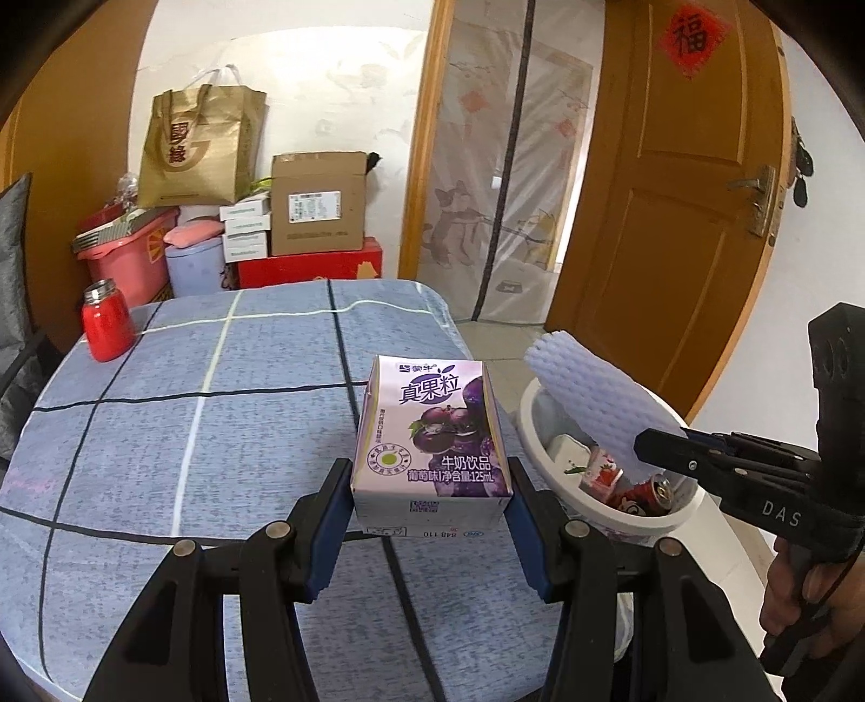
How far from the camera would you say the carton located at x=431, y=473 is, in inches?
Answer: The camera is 4.0 inches from the carton located at x=431, y=473.
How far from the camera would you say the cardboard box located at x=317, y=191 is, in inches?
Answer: The camera is 27.2 inches from the cardboard box located at x=317, y=191.
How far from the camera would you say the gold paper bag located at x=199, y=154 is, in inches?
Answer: The camera is 19.2 inches from the gold paper bag located at x=199, y=154.
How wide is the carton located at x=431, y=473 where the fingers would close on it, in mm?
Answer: About 50 millimetres across.
